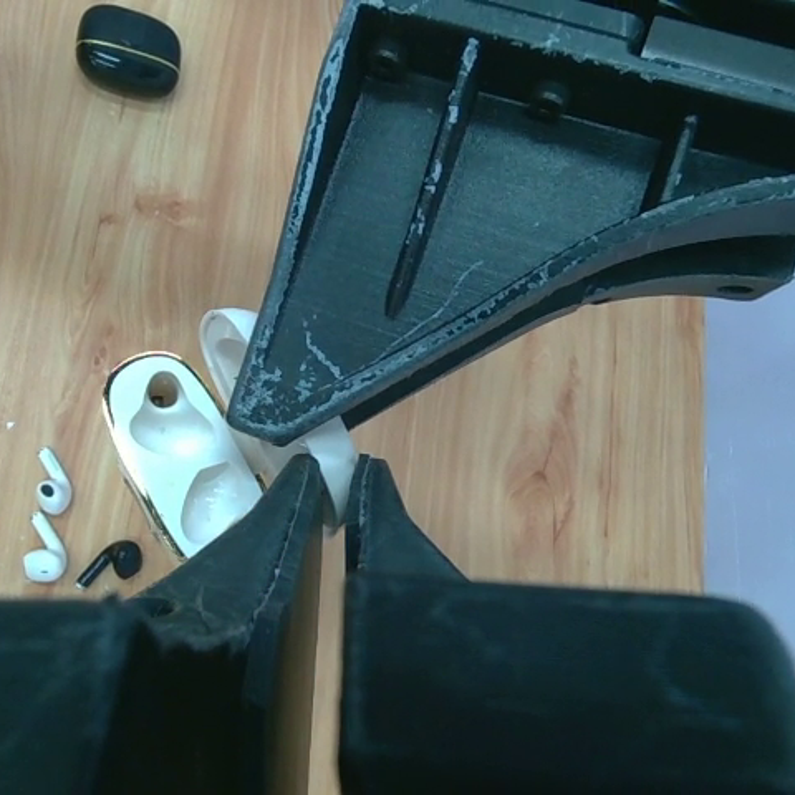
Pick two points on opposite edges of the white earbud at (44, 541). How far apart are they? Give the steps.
Real size ≈ 3.0 cm
Edge pixels: (44, 515), (44, 582)
Size in pixels = 582 - 515 = 67 px
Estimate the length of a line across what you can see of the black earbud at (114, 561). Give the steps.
Real size ≈ 2.5 cm
Edge pixels: (86, 568), (141, 555)
Size in pixels = √((141 - 86)² + (568 - 555)²) = 57 px
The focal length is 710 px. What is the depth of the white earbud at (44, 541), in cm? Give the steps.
Depth = focal length × real size / size in pixels = 710 × 3.0 / 67 = 31.8 cm
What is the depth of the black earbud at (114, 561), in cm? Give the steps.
Depth = focal length × real size / size in pixels = 710 × 2.5 / 57 = 31.1 cm
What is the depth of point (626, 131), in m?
0.123
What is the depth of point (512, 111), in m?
0.127
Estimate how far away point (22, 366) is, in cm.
34.1
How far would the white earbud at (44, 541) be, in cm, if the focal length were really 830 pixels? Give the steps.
Depth = focal length × real size / size in pixels = 830 × 3.0 / 67 = 37.2 cm
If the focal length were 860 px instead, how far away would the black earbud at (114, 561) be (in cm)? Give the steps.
Depth = focal length × real size / size in pixels = 860 × 2.5 / 57 = 37.7 cm
